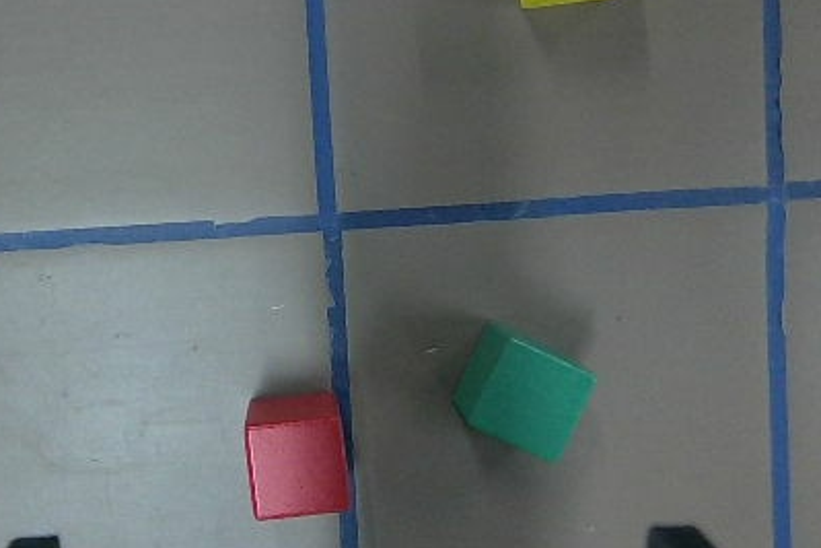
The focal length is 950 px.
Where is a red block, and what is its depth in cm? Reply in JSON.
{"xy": [293, 431], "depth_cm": 47.2}
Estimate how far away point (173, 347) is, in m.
0.522
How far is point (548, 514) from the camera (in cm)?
52.7
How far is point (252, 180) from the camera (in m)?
0.516
